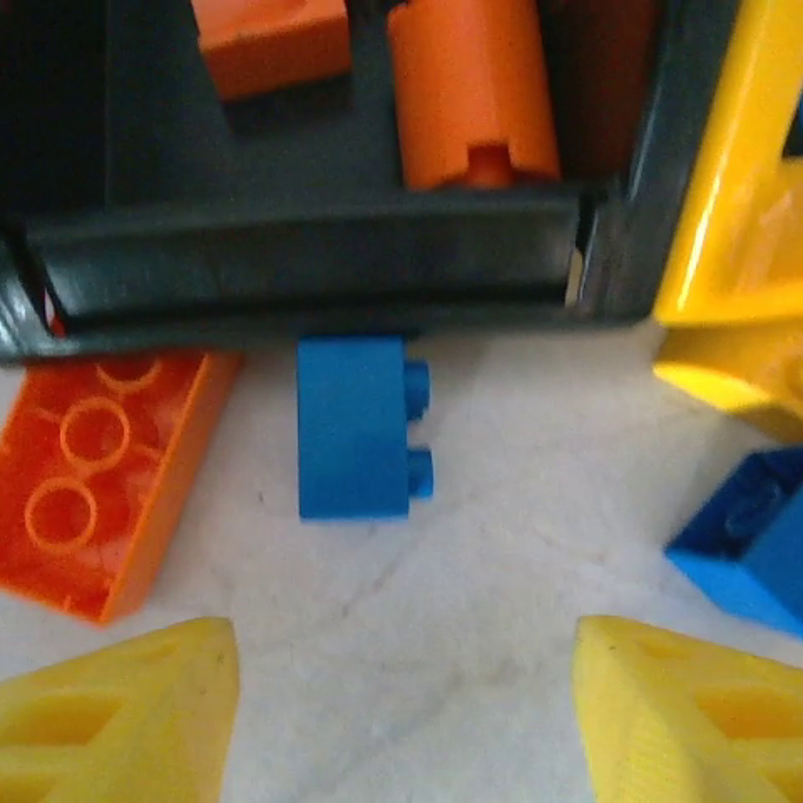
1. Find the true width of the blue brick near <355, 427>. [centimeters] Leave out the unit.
1.9
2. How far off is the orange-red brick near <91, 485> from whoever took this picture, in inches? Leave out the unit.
4.8
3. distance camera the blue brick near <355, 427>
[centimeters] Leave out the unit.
11.3
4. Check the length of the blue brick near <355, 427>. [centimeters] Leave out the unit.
3.2
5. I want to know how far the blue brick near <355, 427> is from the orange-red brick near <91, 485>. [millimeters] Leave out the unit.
52
